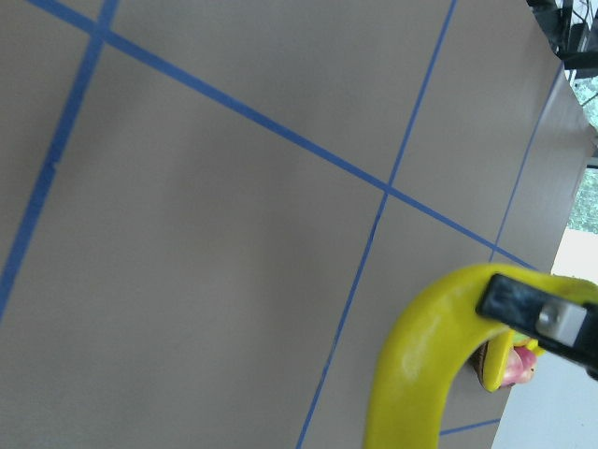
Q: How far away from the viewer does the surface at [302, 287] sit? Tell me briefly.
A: Looks like 520 millimeters.
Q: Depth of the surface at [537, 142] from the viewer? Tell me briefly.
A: Looks like 890 millimeters.
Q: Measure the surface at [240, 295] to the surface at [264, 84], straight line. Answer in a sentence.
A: I'd say 215 millimeters.
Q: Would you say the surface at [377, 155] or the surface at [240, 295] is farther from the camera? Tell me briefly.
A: The surface at [377, 155], I'd say.
